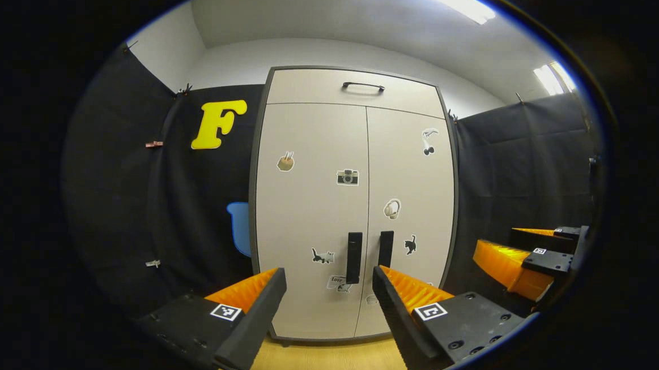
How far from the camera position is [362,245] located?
0.392 metres

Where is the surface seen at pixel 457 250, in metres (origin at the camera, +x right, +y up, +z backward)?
(0.808, -0.467, -0.863)

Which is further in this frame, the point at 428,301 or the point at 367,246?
the point at 367,246

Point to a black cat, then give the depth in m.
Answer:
(411, 244), 0.397 m

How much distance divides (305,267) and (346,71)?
0.621 meters

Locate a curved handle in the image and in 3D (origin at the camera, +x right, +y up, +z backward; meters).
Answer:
(363, 85), at (0.096, 0.319, -0.435)

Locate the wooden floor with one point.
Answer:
(330, 363)

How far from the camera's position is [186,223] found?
2.322ft

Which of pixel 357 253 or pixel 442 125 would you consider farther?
pixel 442 125

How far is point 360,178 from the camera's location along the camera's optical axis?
40.4cm

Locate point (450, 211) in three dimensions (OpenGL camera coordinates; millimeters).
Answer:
(327, -80, -408)

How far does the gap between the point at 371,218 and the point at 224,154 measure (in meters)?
0.760

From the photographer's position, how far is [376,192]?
1.324 ft

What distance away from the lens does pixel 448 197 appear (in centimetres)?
41.1

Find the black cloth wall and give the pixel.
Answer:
(137, 205)

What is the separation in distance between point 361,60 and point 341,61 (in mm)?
176

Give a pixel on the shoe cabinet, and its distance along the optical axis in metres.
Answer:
(354,205), 0.398 metres

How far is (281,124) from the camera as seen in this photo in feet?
1.333

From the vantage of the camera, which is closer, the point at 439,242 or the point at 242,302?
the point at 242,302

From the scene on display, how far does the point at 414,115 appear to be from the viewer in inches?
17.00

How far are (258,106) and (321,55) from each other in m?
0.722

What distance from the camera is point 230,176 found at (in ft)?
2.519
